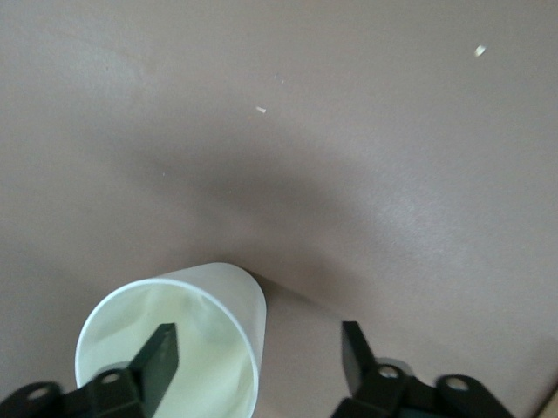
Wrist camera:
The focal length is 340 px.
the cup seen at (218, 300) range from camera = 12.6 cm
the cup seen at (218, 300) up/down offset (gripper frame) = Up 3.0 cm
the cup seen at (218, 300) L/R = Left
